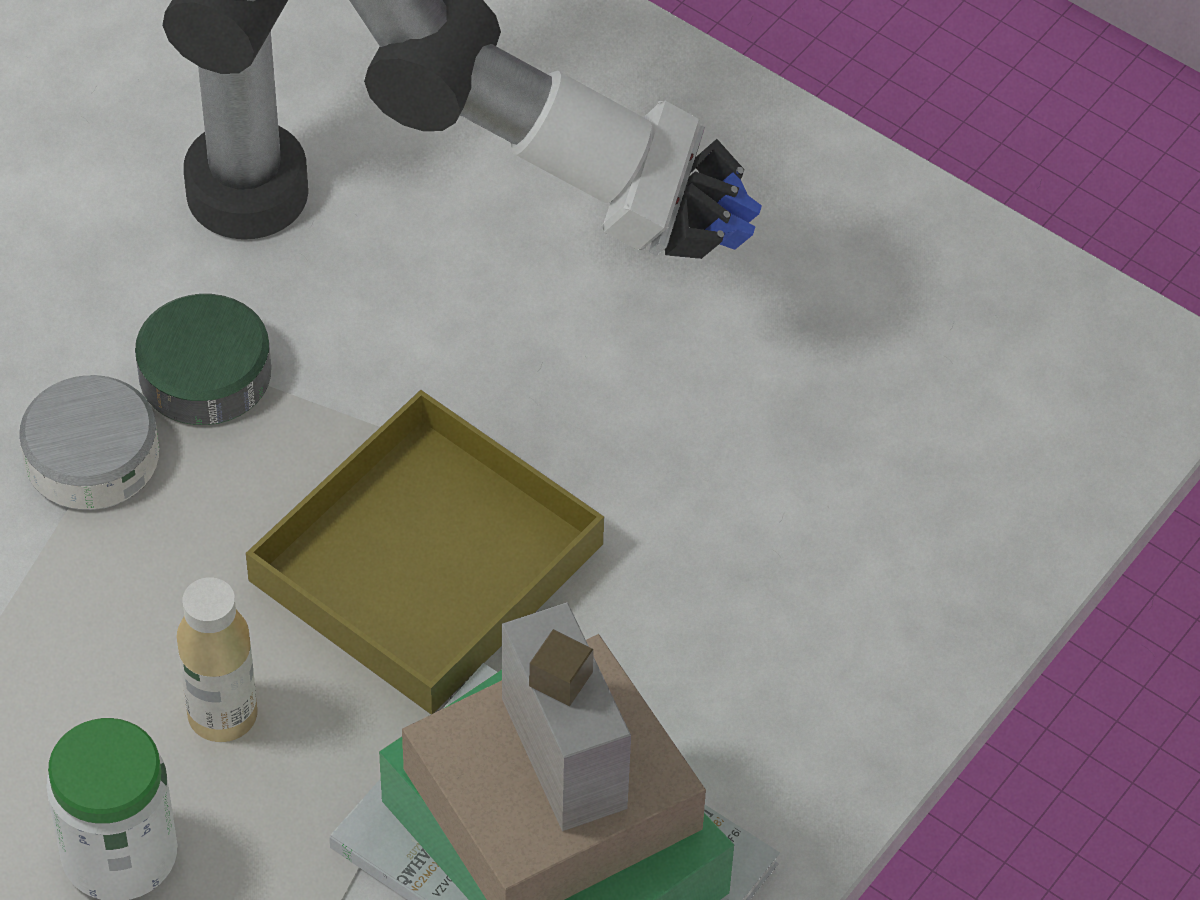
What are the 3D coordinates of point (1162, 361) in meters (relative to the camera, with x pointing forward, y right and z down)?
(2.395, 0.365, -0.057)

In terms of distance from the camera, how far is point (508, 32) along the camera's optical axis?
8.363 feet

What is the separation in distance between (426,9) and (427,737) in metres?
0.440

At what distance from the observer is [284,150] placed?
95.99 inches

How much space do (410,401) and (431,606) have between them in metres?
0.139

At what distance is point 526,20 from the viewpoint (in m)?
2.556

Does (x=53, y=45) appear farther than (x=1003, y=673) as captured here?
Yes

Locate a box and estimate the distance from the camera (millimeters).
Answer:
(515,810), 2052 millimeters

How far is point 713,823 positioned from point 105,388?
50.1 cm

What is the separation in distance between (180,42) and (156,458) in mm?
261

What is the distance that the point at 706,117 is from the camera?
98.74 inches

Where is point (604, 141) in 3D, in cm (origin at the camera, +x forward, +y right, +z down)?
(223.4, 0.3, -18.7)

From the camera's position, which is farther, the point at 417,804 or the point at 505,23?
the point at 505,23

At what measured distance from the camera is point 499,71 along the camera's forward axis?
221.9cm

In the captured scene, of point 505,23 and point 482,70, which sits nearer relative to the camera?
point 482,70

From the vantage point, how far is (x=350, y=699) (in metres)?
2.232

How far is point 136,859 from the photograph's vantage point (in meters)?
2.110

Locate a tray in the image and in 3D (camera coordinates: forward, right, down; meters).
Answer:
[425,550], at (2.292, -0.108, 0.062)

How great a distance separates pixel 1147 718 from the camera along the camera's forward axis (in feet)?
10.862
